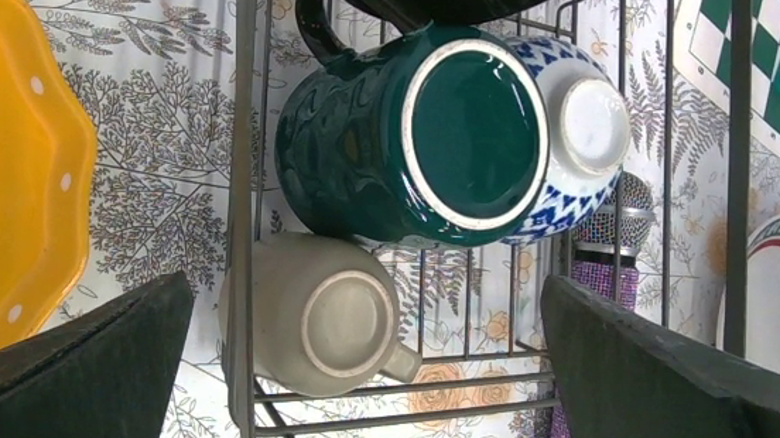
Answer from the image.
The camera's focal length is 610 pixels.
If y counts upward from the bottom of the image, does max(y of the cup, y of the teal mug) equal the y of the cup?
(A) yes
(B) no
(B)
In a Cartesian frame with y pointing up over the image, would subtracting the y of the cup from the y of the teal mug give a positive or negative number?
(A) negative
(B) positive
(B)
